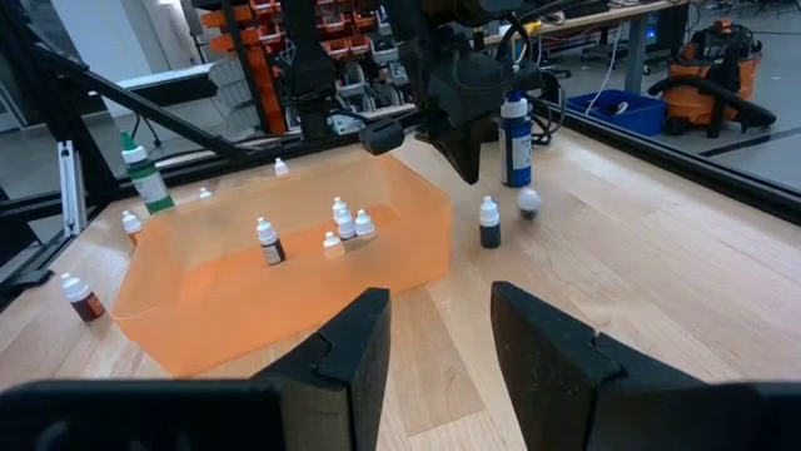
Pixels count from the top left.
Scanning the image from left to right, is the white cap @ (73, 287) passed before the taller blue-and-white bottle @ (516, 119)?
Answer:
yes
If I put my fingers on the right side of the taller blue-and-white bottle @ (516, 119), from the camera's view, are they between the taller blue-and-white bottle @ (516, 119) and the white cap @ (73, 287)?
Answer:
no
